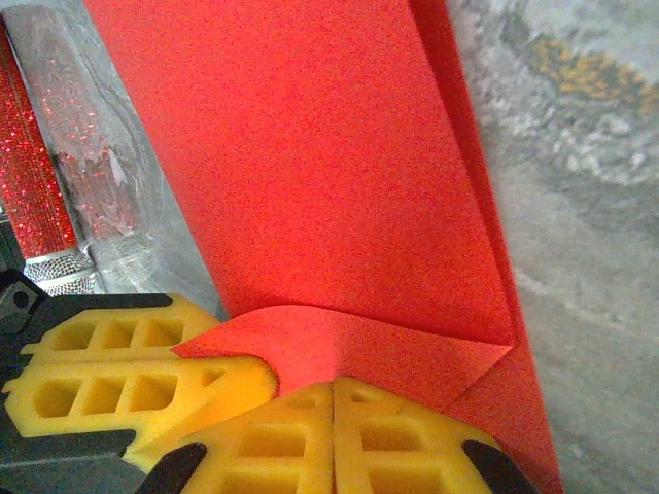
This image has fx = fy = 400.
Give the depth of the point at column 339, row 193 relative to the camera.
Approx. 7.3 centimetres.
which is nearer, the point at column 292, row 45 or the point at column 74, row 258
The point at column 292, row 45.
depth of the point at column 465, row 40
Approx. 4.8 centimetres.
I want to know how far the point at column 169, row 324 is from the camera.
Approx. 12.2 centimetres.
